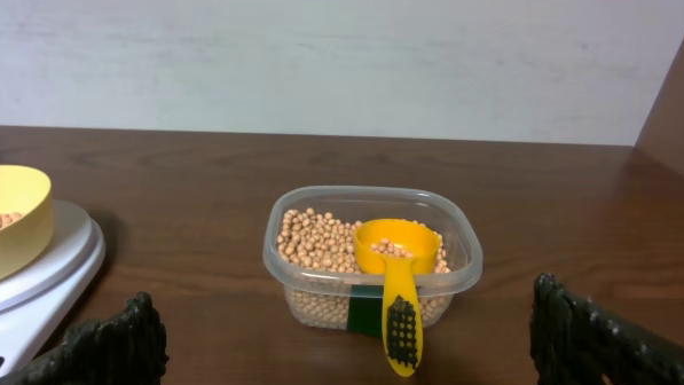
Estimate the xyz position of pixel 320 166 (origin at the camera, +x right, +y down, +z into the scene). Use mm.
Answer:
(-31, -36, 527)

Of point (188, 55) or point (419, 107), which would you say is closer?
point (188, 55)

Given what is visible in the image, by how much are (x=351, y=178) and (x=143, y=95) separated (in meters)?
0.350

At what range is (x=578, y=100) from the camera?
0.621 metres

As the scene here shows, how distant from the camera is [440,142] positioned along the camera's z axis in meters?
0.627

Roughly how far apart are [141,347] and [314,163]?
18.08 inches

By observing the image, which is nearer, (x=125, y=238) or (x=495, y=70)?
(x=125, y=238)

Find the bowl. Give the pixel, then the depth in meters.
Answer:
(12, 235), 0.252 meters

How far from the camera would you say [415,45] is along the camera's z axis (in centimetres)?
56.0

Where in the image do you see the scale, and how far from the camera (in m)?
(41, 289), 0.271 m

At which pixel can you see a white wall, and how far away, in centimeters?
[339, 56], 56.0 centimeters

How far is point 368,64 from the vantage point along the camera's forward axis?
1.868ft

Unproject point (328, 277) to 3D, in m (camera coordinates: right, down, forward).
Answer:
(-0.009, 0.055, 0.239)

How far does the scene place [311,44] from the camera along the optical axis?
0.548 m

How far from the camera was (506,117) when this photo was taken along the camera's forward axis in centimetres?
62.8

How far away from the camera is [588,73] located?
60.0 cm

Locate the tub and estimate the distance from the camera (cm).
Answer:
(316,292), 24.1 cm

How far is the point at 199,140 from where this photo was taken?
22.64 inches

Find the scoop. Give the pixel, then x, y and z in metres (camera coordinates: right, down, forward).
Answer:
(399, 276), at (0.036, 0.054, 0.237)

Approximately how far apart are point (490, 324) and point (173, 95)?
0.533 m

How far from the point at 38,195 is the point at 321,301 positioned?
0.821 feet

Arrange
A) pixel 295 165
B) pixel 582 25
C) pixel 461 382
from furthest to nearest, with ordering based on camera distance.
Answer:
1. pixel 582 25
2. pixel 295 165
3. pixel 461 382
